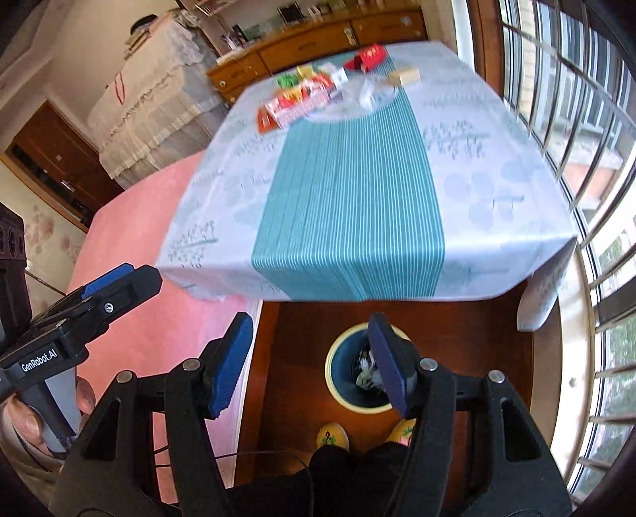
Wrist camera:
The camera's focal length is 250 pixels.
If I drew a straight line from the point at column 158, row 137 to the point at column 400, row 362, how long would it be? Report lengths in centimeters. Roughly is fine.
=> Looks like 193 centimeters.
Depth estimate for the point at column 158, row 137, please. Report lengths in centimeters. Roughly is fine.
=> Close to 138 centimeters.
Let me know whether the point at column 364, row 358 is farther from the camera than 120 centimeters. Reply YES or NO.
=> NO
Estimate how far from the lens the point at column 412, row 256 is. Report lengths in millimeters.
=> The depth is 240 millimeters.
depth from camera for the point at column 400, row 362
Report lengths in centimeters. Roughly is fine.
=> I'd say 8 centimeters.
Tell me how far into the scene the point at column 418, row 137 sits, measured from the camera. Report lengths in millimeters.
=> 302 millimeters or so.
